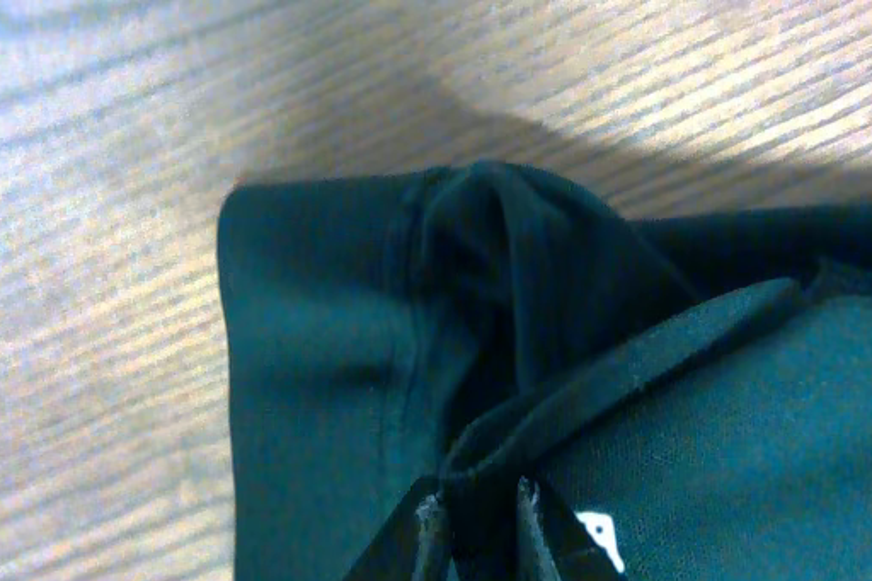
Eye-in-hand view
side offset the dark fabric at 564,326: 2.4cm to the right
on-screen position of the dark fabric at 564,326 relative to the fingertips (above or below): above
